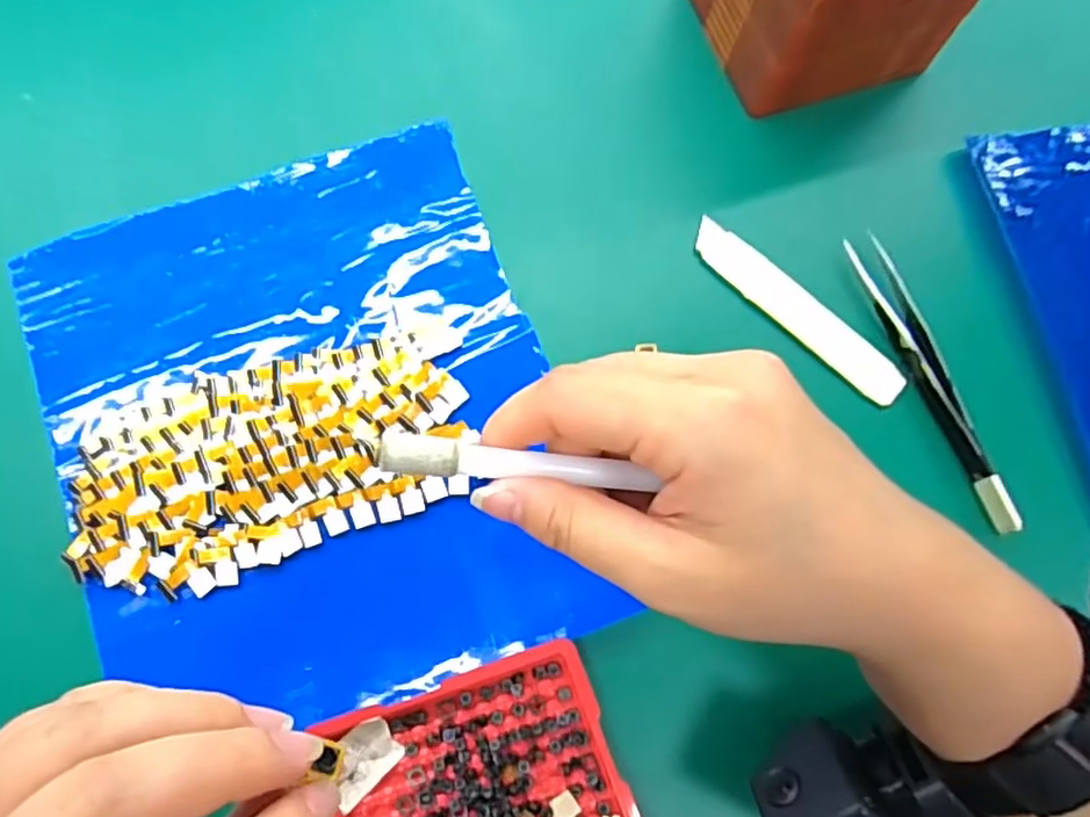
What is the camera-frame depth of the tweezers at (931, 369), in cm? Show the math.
Opposite edges: (868, 238), (1017, 534)
True size across the view ≈ 13.0 cm
Apparent size = √((1017 − 868)² + (534 − 238)²) = 331 px
Focal length ≈ 720 px
Depth = focal length × true size ÷ apparent size = 720 × 13.0 ÷ 331 = 28.3 cm
